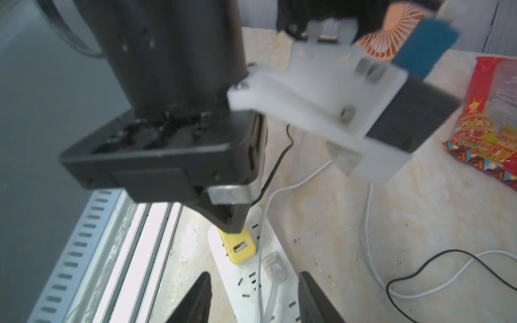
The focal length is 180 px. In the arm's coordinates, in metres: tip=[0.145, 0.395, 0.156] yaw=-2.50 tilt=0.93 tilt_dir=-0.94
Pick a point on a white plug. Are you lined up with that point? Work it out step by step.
White plug: pixel (275, 264)
Going straight down, the gripper lands at: (253, 269)
Error right in the picture: about 0.027 m
Error up in the picture: about 0.006 m
Picture right, in the arm's axes = (cos(yaw), sin(yaw)) = (cos(-2.50), sin(-2.50)) = (-0.801, -0.598)
Picture up, in the arm's axes = (-sin(yaw), cos(yaw)) = (0.598, -0.801)
Move = error right * picture right + error up * picture up = 0.027 * (-0.801, -0.598) + 0.006 * (0.598, -0.801) = (-0.018, -0.021) m
Goal = tip + move = (0.145, 0.395) + (-0.018, -0.021) = (0.127, 0.374) m
Distance to move = sqrt((-0.018)^2 + (-0.021)^2) = 0.028 m
Lined up (within 0.02 m)? 0.028 >= 0.02, so no
